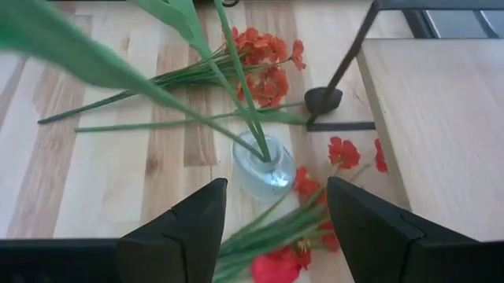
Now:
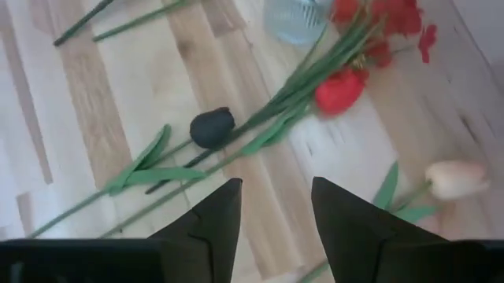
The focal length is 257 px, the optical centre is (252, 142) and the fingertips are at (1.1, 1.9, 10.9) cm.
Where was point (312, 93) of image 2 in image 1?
[250, 260]
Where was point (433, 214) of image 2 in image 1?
out of view
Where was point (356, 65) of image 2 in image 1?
[300, 247]
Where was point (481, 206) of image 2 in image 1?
out of view
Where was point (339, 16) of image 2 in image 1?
[300, 188]
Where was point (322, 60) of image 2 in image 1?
[272, 228]
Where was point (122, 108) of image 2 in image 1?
[65, 204]
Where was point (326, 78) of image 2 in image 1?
[266, 253]
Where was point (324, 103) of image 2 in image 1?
[258, 279]
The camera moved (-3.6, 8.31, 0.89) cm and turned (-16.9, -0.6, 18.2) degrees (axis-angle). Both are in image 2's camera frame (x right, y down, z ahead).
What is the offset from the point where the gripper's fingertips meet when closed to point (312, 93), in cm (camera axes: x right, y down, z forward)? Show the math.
Same point in image 1: (250, 260)
Lens distortion: small
Without the rotation = (250, 260) rotated by (16.9, 0.6, -18.2) degrees = (275, 173)
Shift in y = 173 - 93 = 80 px
Pixels from centre = 173 - 142 = 31 px
Depth = (focal length * move down - pixels from centre * move ahead) / shift = (257 * 8.31 - 31 * 0.89) / 80 = (2135.67 - 27.59) / 80 = 2108.08 / 80 = 26.4 cm
Right of the camera = (x - centre x) * depth / focal length = (312 - 252) * 26.4 / 257 = 6.2 cm
Down from the camera = (y - centre y) * depth / focal length = (93 - 142) * 26.4 / 257 = -5.0 cm
From the fingertips = (right, down, depth) - fingertips = (6.2, -5.0, 26.4) - (1.1, 1.9, 10.9) = (5.1, -6.9, 15.5) cm
Between the fingers? no
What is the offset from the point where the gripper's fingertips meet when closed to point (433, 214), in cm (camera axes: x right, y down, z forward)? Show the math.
Same point in image 1: out of view, so can't triangulate
Estimated depth ~ 25.1 cm
Right of the camera ~ 17.9 cm
Down from the camera ~ 7.1 cm
From the fingertips = (right, down, depth) - fingertips = (17.9, 7.1, 25.1) - (1.1, 1.9, 10.9) = (16.8, 5.2, 14.2) cm
Between the fingers? no
